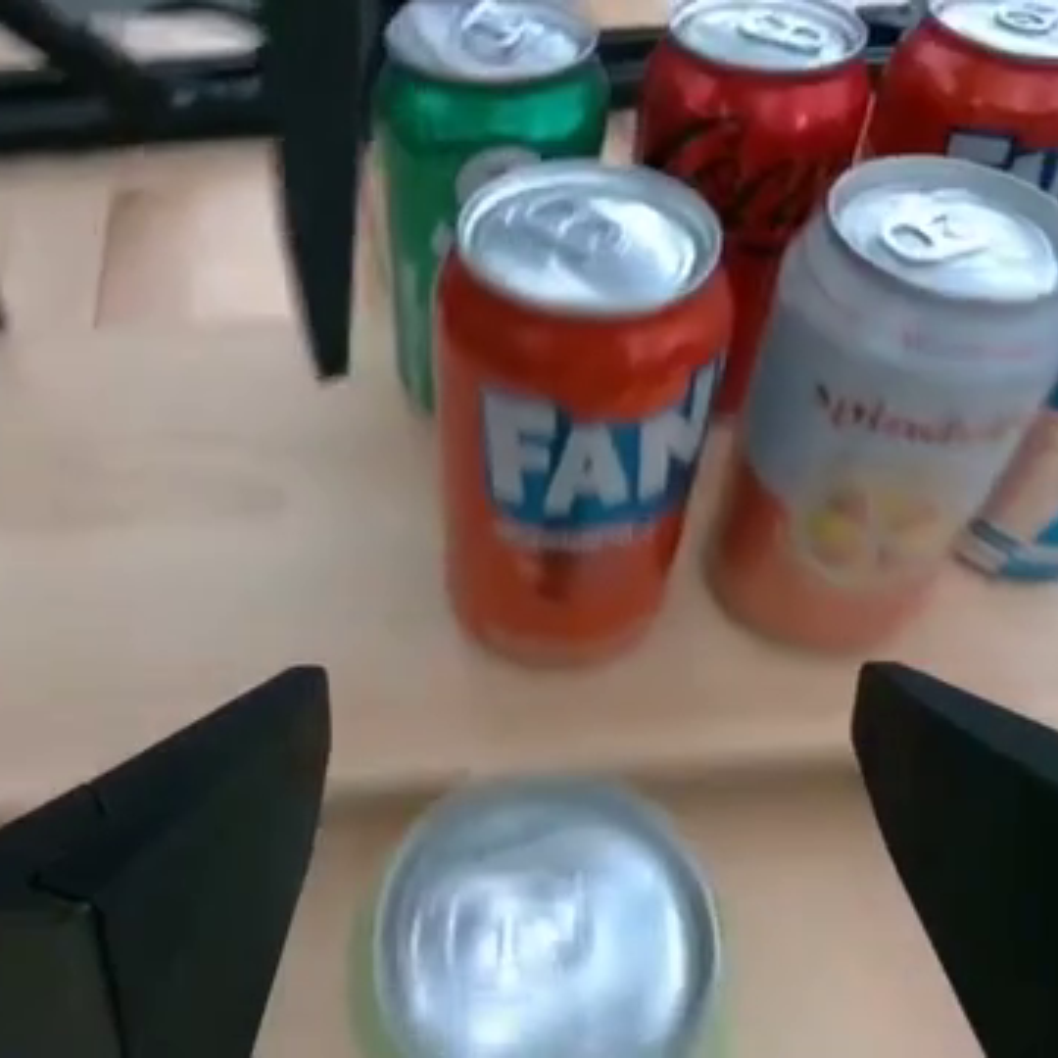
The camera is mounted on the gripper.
- Looking at the picture, what's the actual width of the orange can at (x=583, y=292)?
[1] 2.2 inches
[2] 1.1 inches
- [1] 2.2 inches
- Estimate the distance from the camera to the red cola can at (x=759, y=86).
[1] 13.7 inches
[2] 9.6 inches
[3] 6.7 inches
- [2] 9.6 inches
- longest dimension the orange can at (x=583, y=292)
[1] 4.8 inches
[2] 2.7 inches
[3] 8.4 inches
- [1] 4.8 inches
